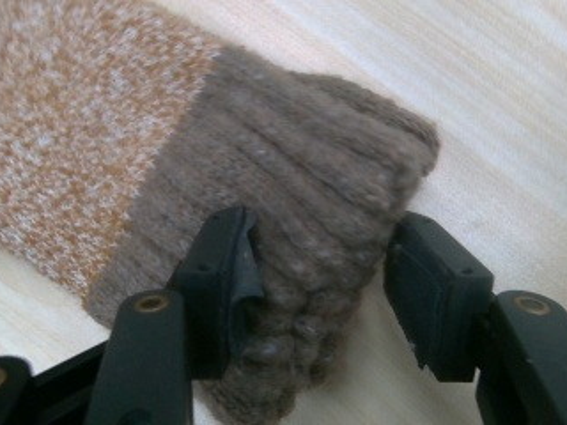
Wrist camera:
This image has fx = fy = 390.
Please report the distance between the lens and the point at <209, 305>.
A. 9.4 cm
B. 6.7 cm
B.
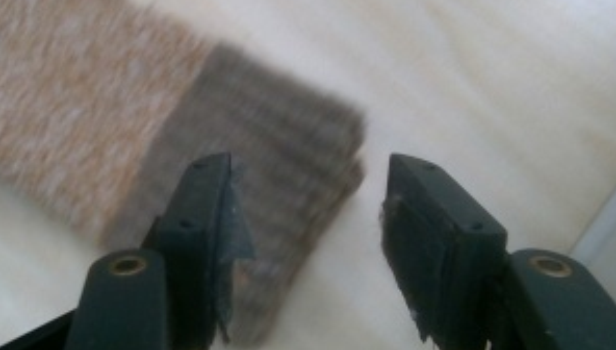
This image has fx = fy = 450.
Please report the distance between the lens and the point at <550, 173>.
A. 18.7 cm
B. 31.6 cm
A.
